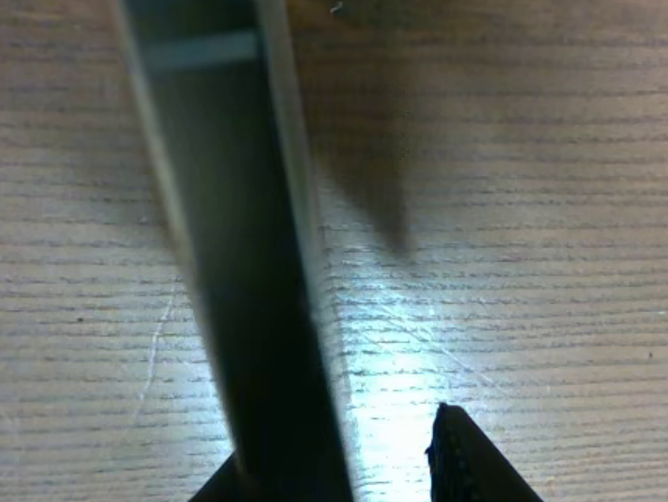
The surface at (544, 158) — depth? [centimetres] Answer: around 10.9 cm
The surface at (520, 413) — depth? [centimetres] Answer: around 13.4 cm
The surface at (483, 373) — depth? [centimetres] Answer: around 12.9 cm
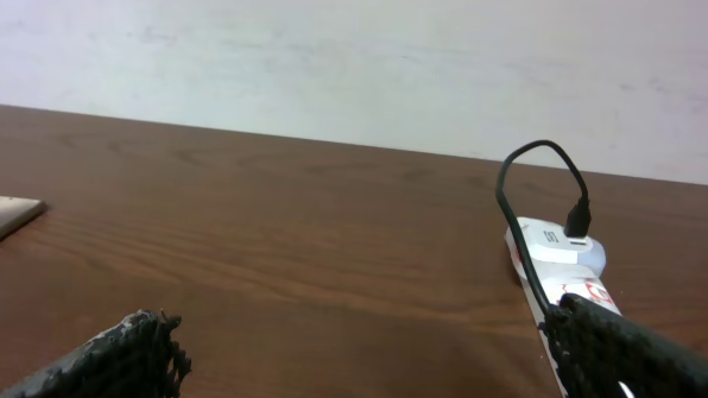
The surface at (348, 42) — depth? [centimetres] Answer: around 54.5 cm
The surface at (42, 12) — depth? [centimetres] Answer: around 58.2 cm
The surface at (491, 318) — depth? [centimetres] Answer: around 31.3 cm
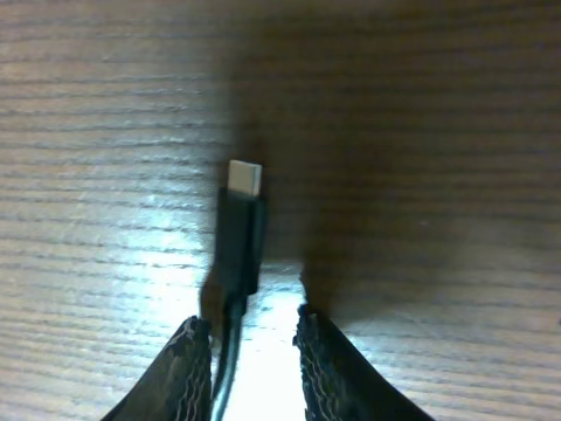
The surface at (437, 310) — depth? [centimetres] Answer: around 9.3 cm
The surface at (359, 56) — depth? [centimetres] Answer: around 7.5 cm
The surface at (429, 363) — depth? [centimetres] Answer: around 9.8 cm
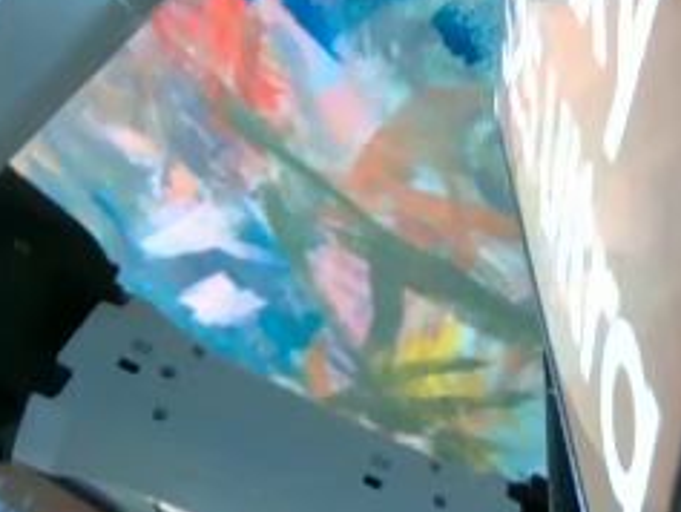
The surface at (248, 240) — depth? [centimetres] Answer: around 130.3 cm
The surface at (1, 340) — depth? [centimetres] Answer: around 37.3 cm
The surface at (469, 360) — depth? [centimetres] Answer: around 129.5 cm
